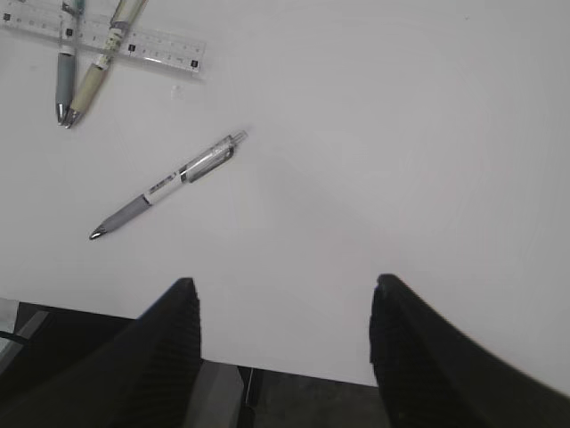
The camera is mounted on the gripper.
1. Lateral shift needed to align the end effector with the ruler @ (34, 18)? Measure in centimeters.
Left by 18.8 cm
2. Is my end effector aligned on the grey pen @ (220, 153) inside 4.4 cm? Return a boolean.
False
3. How much farther forward along the gripper's axis is the grey pen @ (220, 153) than the fingertips? Measure in centimeters.
23.2 cm
4. In the gripper frame, what's the up/down move from the current aim to the ruler @ (34, 18)? Measure in centimeters.
Up by 5.8 cm
